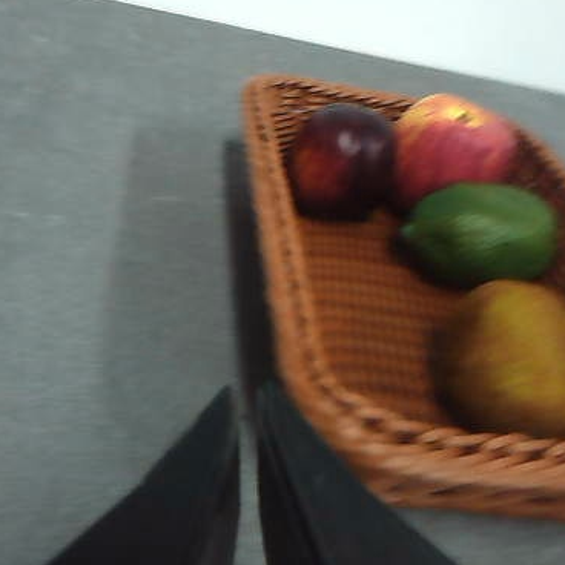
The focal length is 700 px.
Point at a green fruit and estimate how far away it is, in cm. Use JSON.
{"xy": [475, 234], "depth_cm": 34.9}
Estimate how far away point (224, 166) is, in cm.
45.3
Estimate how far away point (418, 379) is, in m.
0.313
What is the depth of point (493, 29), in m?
0.736
